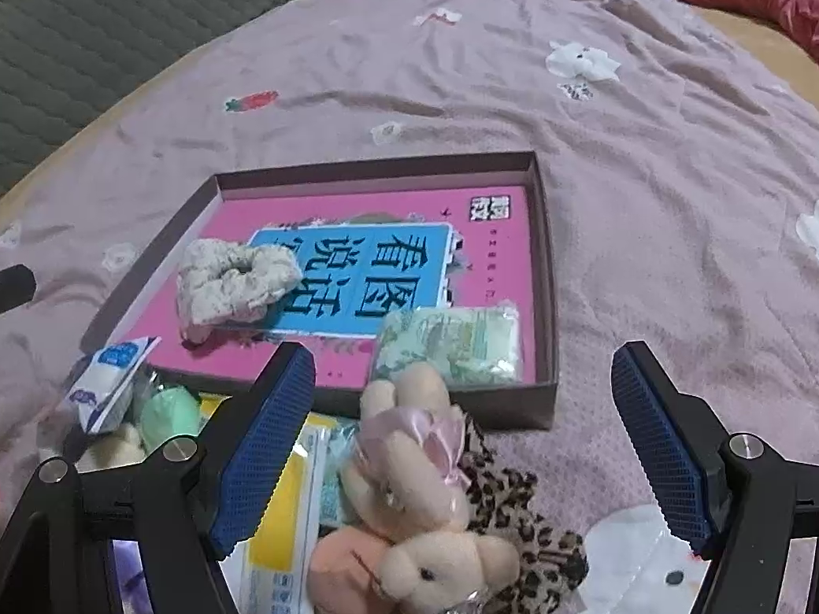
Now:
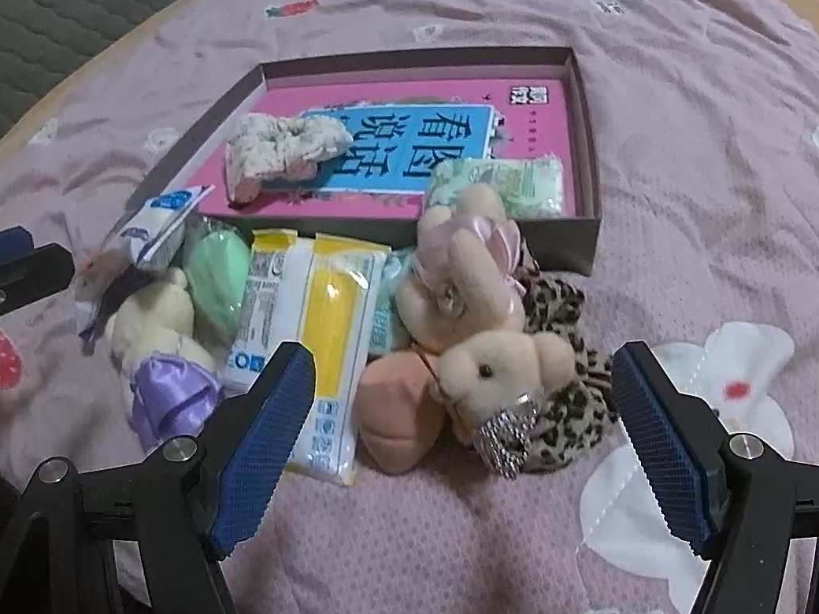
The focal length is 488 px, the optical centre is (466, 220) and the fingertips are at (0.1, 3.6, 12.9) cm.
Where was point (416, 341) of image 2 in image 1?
[364, 521]
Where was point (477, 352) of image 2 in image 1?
[417, 557]
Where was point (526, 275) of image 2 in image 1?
[471, 463]
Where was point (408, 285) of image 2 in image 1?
[352, 467]
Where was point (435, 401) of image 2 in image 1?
[379, 597]
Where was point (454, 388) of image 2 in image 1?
[396, 590]
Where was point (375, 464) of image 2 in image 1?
out of view
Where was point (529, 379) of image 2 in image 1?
[472, 582]
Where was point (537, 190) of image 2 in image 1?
[489, 349]
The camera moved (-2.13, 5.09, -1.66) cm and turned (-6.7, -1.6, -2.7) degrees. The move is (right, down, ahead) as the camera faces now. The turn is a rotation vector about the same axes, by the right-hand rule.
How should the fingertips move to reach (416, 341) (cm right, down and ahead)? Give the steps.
Match in image 1: (364, 521)
Lens distortion: too large to triangulate
Estimated depth ≈ 21.0 cm
Right of the camera = (x - centre x) * depth / focal length = (416 - 466) * 21.0 / 488 = -2.2 cm
Down from the camera = (y - centre y) * depth / focal length = (341 - 220) * 21.0 / 488 = 5.2 cm
Offset = (right, down, depth) - fingertips = (-2.2, 5.2, 21.0) - (0.1, 3.6, 12.9) = (-2.3, 1.6, 8.1) cm
Between the fingers? no
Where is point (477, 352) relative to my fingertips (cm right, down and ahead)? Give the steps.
Match in image 1: (417, 557)
Lens distortion: too large to triangulate
Estimated depth ≈ 16.5 cm
Right of the camera = (x - centre x) * depth / focal length = (477 - 466) * 16.5 / 488 = 0.4 cm
Down from the camera = (y - centre y) * depth / focal length = (352 - 220) * 16.5 / 488 = 4.5 cm
Offset = (right, down, depth) - fingertips = (0.4, 4.5, 16.5) - (0.1, 3.6, 12.9) = (0.3, 0.9, 3.6) cm
Between the fingers? no
